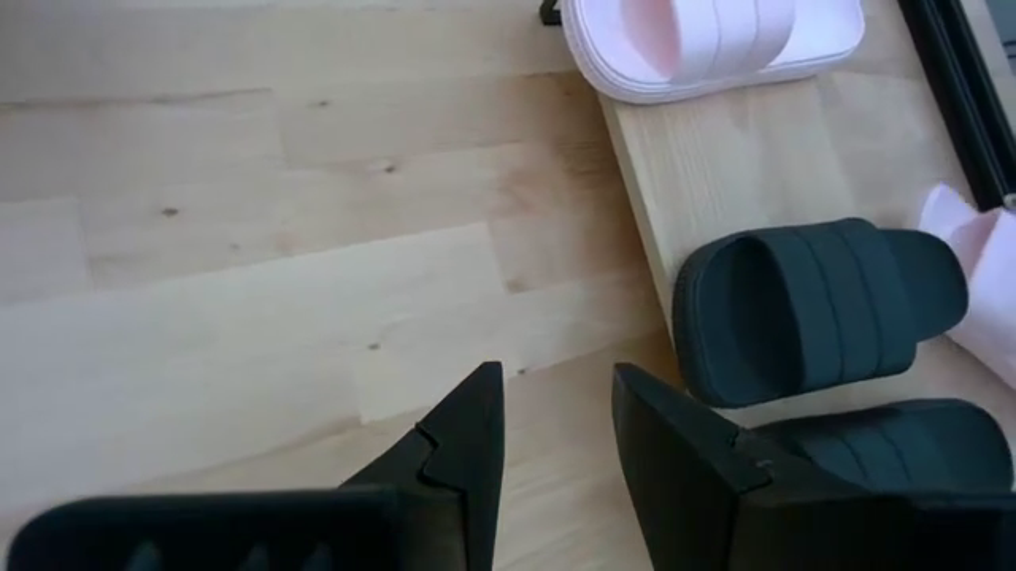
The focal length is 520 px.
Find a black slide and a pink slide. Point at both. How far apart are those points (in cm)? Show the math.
Black slide: at (810, 302), depth: about 26.1 cm
Pink slide: at (664, 49), depth: about 27.8 cm
Offset in the image plane: about 15.4 cm
Depth offset = 27.8 - 26.1 = 1.7 cm
Total distance = sqrt(offset in the image plane^2 + depth offset^2) = sqrt(15.4^2 + 1.7^2) = 15.5 cm
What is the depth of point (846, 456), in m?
0.254
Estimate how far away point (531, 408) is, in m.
0.294
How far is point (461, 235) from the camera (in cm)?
30.0
